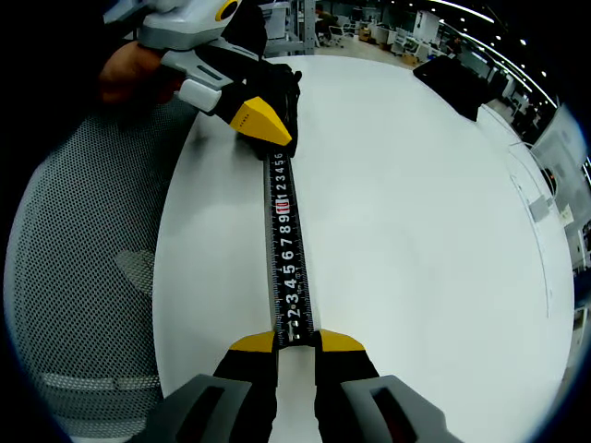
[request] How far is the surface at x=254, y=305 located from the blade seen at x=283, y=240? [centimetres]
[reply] 5.2 cm
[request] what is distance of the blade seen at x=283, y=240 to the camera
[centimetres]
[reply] 13.6 cm
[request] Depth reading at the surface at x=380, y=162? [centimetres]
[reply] 17.4 cm
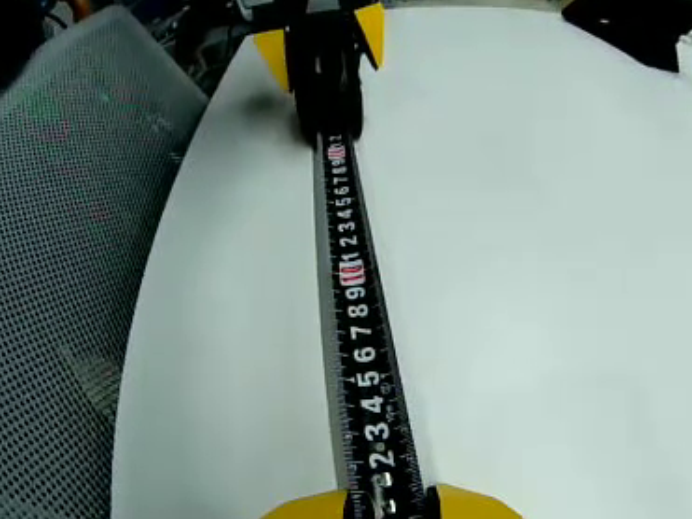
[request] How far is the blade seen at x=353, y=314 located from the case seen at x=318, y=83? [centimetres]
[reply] 17.1 cm
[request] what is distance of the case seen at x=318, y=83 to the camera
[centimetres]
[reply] 25.1 cm
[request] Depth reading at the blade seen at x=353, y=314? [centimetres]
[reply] 16.1 cm
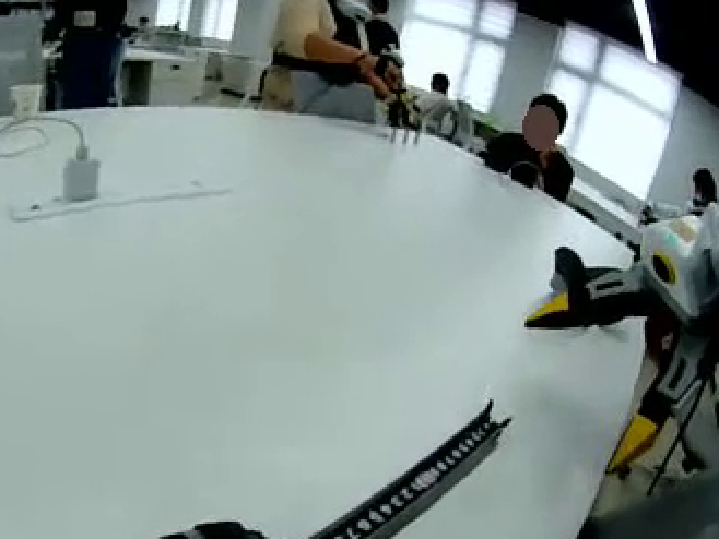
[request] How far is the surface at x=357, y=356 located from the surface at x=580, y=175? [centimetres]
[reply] 522.9 cm
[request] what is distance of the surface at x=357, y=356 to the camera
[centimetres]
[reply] 39.2 cm
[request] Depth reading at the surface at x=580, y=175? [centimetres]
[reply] 479.6 cm
